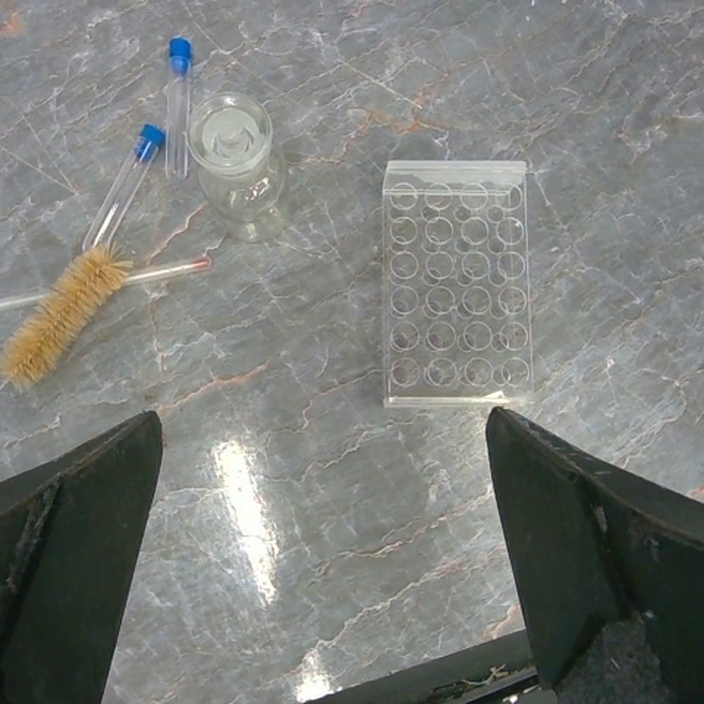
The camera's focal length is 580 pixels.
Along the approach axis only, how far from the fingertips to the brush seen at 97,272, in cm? about 15.5 cm
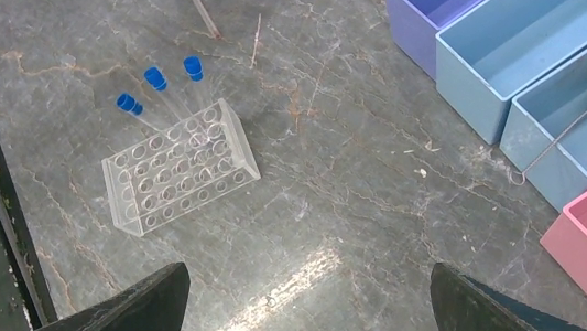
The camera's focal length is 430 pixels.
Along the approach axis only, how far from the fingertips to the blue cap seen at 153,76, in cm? about 23.4 cm
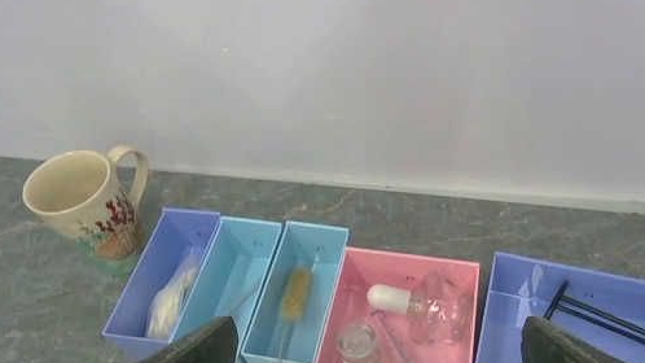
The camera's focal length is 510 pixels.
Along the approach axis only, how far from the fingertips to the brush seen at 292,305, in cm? about 23.7 cm
